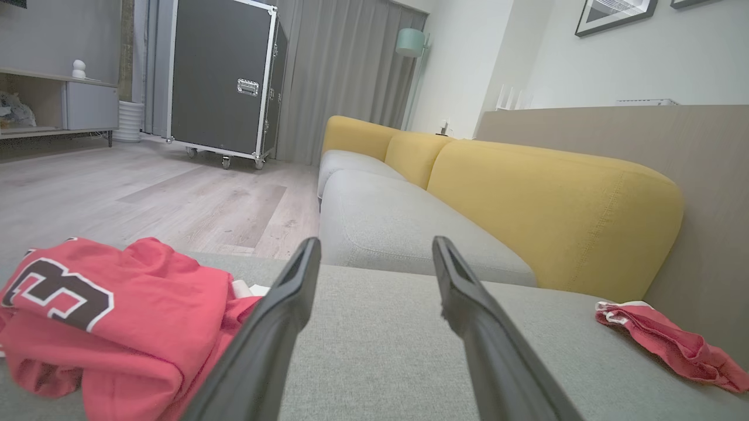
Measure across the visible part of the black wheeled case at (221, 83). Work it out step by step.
Physical size: about 72.4 cm
Opposite edges: (172, 80), (270, 86)
Size in pixels = sqrt((270 - 172)^2 + (86 - 80)^2) = 98 px
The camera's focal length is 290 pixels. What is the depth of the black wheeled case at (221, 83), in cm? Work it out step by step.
Depth = focal length * physical size / size in pixels = 290 * 72.4 / 98 = 214.2 cm
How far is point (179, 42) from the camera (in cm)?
202.6
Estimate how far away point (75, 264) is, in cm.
19.7
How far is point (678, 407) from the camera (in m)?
0.30
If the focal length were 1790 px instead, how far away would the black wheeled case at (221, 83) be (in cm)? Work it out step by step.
Depth = focal length * physical size / size in pixels = 1790 * 72.4 / 98 = 1322.4 cm
